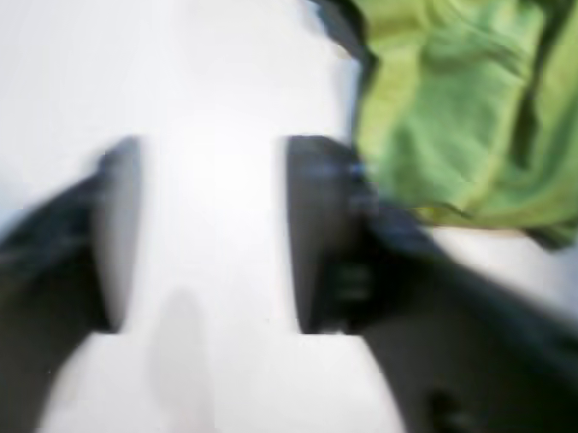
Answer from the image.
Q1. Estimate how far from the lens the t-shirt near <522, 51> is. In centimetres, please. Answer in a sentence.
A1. Relative to the camera, the t-shirt near <522, 51> sits at a depth of 23.9 centimetres.

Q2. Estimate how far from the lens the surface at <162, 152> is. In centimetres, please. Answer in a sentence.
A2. Relative to the camera, the surface at <162, 152> sits at a depth of 20.2 centimetres.

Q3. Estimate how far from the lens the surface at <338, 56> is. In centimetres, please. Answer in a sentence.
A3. Relative to the camera, the surface at <338, 56> sits at a depth of 23.4 centimetres.

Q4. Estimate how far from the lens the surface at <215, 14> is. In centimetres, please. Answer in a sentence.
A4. Relative to the camera, the surface at <215, 14> sits at a depth of 22.0 centimetres.

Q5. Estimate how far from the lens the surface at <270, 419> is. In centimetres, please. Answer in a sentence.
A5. Relative to the camera, the surface at <270, 419> sits at a depth of 19.6 centimetres.

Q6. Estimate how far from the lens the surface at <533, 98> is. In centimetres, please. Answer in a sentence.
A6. Relative to the camera, the surface at <533, 98> sits at a depth of 24.6 centimetres.

